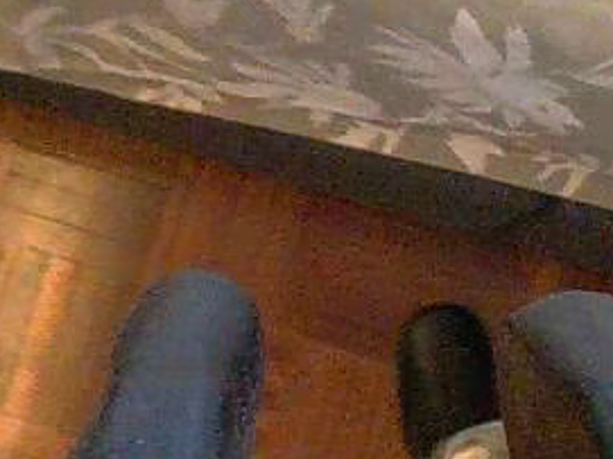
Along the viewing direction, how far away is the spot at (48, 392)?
Roughly 70.2cm.
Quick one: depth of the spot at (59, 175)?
The spot at (59, 175) sits about 71.2cm away.
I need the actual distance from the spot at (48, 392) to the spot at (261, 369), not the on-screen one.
About 64.8cm.
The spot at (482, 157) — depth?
Its depth is about 40.2cm.
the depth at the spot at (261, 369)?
Roughly 9.5cm.
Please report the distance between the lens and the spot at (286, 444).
The camera is 68.3cm from the spot at (286, 444).
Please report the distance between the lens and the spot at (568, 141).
34.8cm from the camera.
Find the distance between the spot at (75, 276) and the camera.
About 70.7cm.
